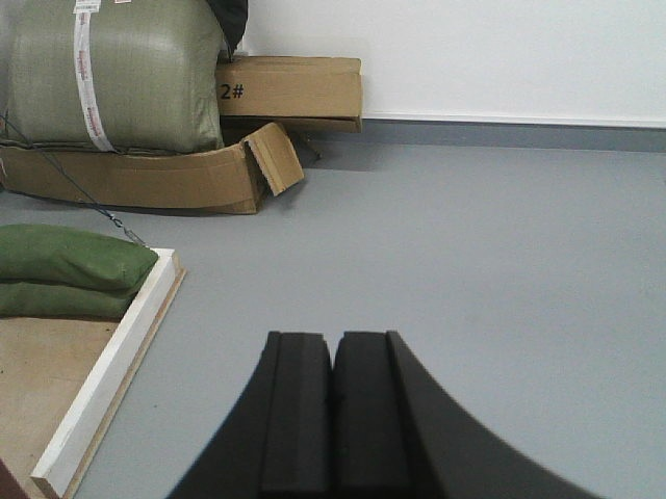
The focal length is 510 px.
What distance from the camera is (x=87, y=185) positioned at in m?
1.718

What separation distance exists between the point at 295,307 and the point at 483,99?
3.824ft

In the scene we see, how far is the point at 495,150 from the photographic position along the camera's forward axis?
6.811 ft

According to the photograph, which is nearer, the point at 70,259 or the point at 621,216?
the point at 70,259

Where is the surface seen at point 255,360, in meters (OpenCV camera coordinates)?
(-0.167, 0.278, 1.129)

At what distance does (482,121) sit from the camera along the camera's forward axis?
80.30 inches

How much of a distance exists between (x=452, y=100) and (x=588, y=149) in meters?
0.579

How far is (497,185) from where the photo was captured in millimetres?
1863

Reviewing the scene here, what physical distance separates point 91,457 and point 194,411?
0.214 metres

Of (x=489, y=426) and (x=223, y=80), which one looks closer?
(x=489, y=426)

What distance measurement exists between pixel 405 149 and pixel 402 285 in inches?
32.36

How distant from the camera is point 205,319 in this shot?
135.9 centimetres

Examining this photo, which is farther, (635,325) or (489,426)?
(635,325)

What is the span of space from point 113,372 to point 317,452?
119.7 centimetres

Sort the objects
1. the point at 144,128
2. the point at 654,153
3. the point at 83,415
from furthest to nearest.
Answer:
the point at 654,153 > the point at 144,128 > the point at 83,415

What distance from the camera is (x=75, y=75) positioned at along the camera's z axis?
4.890ft

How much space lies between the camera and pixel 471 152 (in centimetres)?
206.5

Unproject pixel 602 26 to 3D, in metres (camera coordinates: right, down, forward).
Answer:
(0.933, -0.717, 1.794)

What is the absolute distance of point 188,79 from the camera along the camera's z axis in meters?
1.525

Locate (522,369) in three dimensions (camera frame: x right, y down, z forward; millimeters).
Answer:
(445, 319, 1211)

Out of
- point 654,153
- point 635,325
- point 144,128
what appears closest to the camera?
point 635,325

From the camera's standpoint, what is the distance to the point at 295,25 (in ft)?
6.277

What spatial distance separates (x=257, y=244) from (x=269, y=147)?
33.4cm
